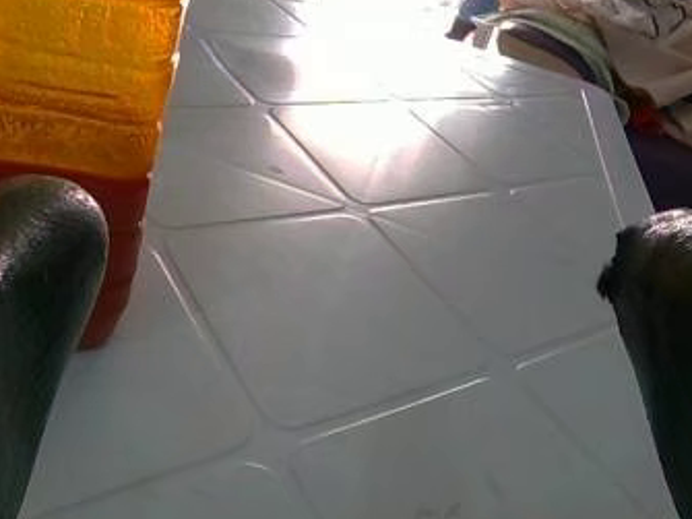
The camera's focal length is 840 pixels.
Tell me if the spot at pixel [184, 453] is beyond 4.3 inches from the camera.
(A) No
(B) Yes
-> (B) Yes
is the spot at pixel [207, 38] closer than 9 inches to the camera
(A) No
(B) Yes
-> (A) No
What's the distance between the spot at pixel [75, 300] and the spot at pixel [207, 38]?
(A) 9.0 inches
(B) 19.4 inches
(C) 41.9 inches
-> (B) 19.4 inches
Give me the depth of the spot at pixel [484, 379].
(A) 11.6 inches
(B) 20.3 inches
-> (A) 11.6 inches
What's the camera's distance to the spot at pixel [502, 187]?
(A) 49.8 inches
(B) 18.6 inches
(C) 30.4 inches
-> (B) 18.6 inches
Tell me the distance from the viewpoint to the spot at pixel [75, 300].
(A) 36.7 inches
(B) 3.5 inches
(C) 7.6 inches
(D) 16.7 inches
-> (B) 3.5 inches
